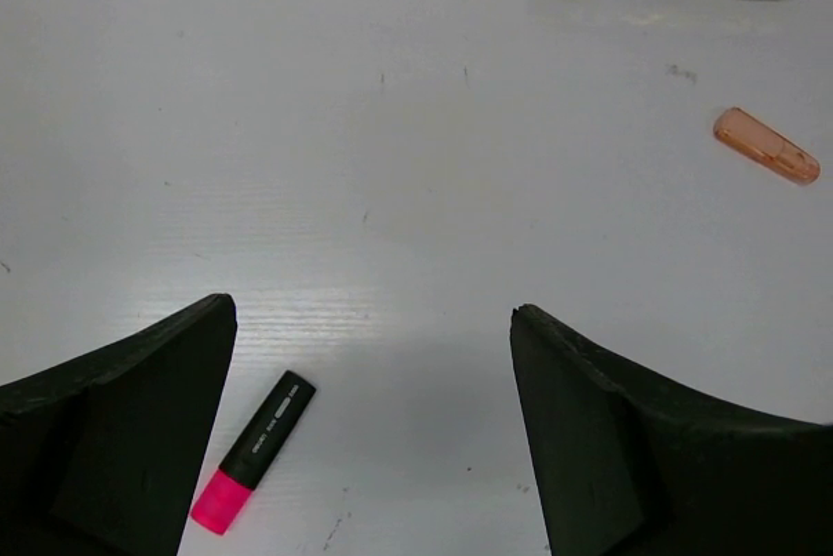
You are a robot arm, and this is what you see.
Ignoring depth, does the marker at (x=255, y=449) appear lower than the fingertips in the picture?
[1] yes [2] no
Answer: [1]
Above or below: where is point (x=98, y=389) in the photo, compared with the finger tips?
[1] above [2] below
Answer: [2]
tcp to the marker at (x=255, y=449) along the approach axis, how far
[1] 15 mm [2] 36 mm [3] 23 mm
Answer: [2]
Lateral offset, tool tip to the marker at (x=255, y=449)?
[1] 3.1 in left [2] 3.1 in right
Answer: [1]
